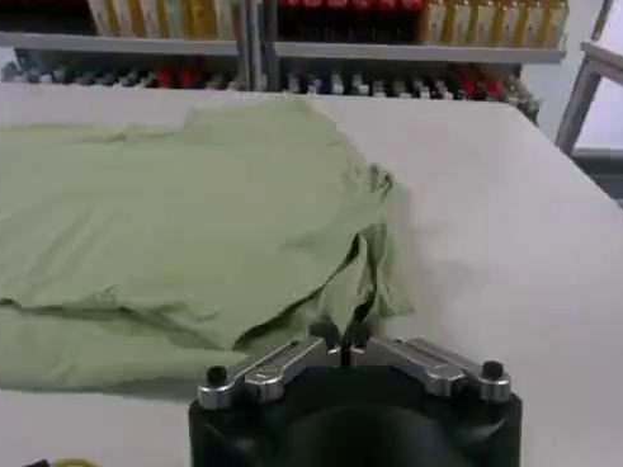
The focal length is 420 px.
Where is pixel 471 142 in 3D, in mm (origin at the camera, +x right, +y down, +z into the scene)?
(200, -113, 517)

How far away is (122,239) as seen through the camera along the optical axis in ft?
1.09

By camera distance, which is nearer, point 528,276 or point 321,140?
point 528,276

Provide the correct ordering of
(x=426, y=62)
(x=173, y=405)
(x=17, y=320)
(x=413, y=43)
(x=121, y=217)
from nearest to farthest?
(x=173, y=405) < (x=17, y=320) < (x=121, y=217) < (x=413, y=43) < (x=426, y=62)

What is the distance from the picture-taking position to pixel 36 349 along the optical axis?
244mm

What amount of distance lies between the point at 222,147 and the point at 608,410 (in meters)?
0.41

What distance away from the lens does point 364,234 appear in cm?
30.1

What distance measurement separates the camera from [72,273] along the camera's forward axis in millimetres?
298

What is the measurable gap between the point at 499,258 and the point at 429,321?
0.10 metres

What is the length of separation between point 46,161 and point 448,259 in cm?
41.2

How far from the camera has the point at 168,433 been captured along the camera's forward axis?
0.21 metres

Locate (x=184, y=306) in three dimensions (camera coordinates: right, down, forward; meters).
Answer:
(-0.077, 0.045, 0.260)

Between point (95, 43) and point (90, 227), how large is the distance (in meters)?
1.19

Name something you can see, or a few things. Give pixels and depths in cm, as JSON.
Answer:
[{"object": "shirt", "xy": [150, 216], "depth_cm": 36.0}]

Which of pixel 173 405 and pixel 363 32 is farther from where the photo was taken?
pixel 363 32

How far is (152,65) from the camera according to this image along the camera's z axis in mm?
1533

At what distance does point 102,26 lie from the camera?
50.50 inches

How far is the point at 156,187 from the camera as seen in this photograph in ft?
1.31
